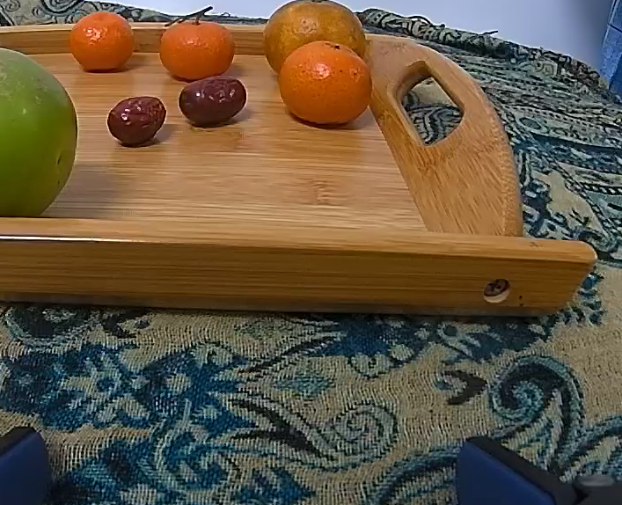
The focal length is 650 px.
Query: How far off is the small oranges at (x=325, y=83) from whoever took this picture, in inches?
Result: 11.1
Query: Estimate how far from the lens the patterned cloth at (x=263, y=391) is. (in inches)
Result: 6.6
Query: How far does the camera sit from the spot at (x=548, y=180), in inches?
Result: 11.6
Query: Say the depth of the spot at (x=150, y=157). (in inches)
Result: 10.0
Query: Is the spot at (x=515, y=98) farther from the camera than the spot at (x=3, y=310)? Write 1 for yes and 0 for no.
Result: 1
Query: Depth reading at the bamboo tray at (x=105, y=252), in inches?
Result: 6.8
